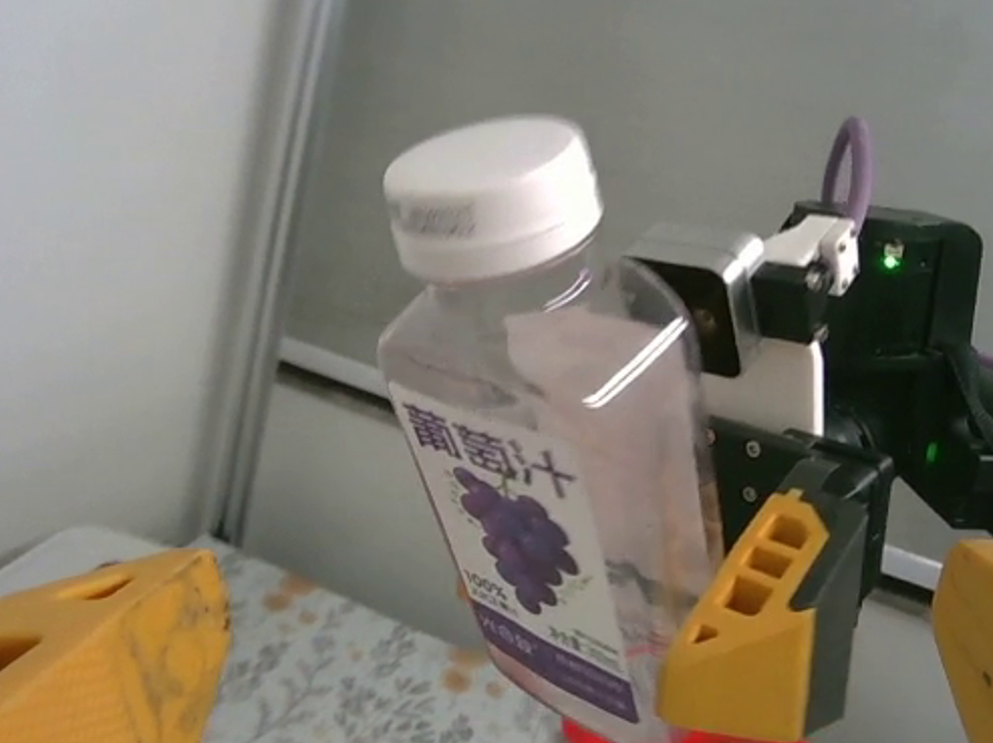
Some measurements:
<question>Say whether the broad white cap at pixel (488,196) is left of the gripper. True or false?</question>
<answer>True.</answer>
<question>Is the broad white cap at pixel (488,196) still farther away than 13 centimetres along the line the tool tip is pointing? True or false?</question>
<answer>False.</answer>
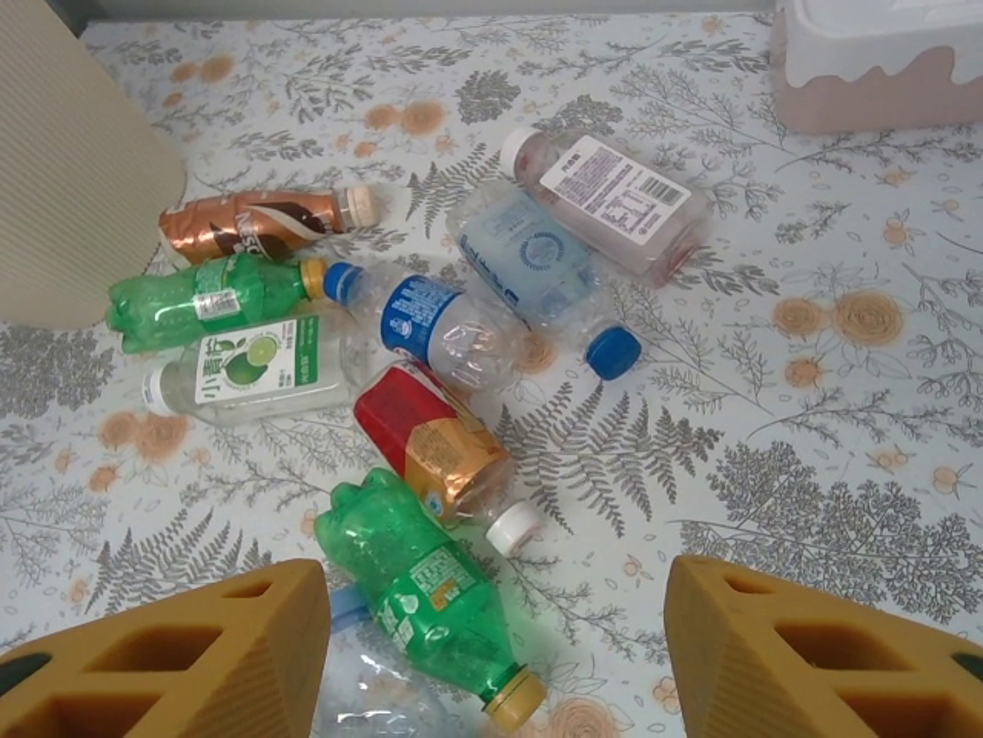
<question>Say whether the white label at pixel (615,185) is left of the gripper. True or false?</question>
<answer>False.</answer>
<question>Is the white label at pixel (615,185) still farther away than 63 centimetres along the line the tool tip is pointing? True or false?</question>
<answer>False.</answer>
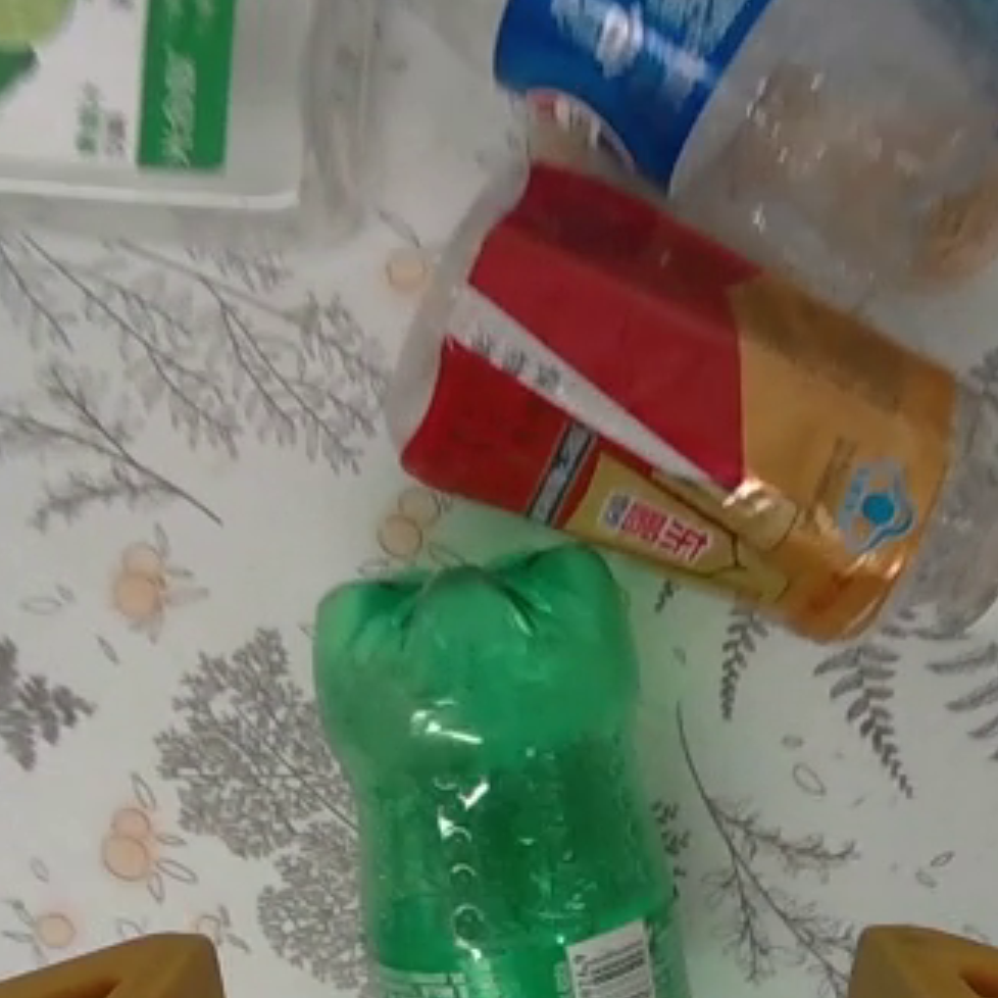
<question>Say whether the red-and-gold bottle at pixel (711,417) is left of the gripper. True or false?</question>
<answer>False.</answer>
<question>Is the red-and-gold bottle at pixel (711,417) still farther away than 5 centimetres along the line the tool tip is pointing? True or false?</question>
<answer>True.</answer>
